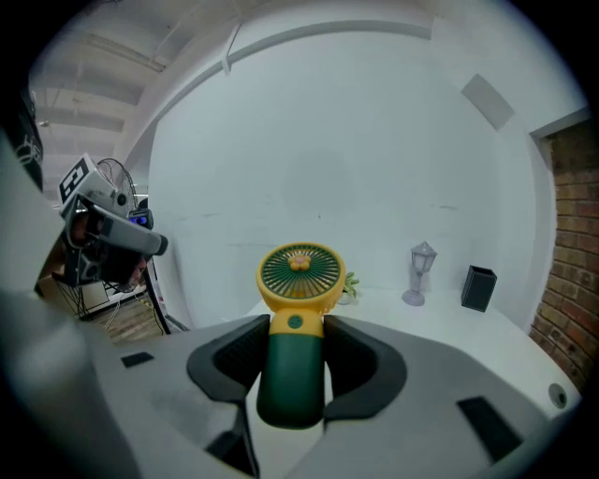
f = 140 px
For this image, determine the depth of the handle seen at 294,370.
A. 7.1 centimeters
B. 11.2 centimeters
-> A
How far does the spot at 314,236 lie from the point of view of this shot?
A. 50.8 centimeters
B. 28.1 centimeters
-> A
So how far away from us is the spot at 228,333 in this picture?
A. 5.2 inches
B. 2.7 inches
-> B
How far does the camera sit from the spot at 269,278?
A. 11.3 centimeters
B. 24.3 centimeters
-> A
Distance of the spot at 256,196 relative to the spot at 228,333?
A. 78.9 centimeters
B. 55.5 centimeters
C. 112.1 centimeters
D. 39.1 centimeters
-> B
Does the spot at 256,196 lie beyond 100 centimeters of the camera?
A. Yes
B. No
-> B
